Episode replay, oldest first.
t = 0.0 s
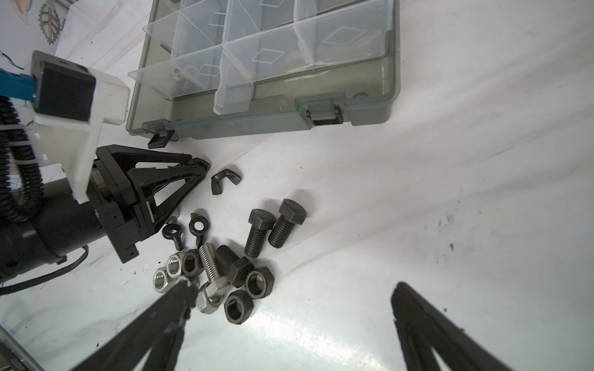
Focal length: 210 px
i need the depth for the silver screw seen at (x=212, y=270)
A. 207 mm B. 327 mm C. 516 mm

A

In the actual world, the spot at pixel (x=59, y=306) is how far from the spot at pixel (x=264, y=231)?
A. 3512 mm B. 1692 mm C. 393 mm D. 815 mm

C

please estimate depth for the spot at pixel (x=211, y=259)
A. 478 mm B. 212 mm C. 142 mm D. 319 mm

B

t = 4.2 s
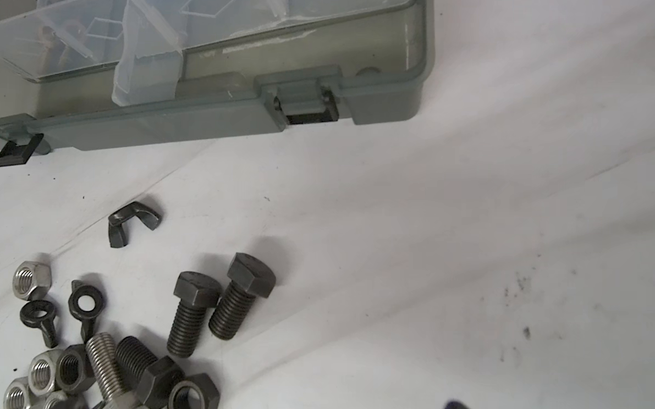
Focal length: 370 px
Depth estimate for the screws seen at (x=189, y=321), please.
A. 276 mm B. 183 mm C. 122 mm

B

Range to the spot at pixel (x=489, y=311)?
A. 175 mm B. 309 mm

A

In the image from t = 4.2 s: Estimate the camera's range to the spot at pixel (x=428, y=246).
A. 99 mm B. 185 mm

B

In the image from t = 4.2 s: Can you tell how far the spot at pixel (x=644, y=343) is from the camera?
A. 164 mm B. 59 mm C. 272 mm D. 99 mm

A

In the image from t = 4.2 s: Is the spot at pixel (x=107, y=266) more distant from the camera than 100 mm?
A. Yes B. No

A

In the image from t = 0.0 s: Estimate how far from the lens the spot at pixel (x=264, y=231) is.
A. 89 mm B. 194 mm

B

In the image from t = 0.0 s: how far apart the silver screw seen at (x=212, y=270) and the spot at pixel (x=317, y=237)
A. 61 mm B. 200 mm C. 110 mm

C

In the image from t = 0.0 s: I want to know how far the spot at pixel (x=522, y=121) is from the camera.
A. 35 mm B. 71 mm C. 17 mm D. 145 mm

D

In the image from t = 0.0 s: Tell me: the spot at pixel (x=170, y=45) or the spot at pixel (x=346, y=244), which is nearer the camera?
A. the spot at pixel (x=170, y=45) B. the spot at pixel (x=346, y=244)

B

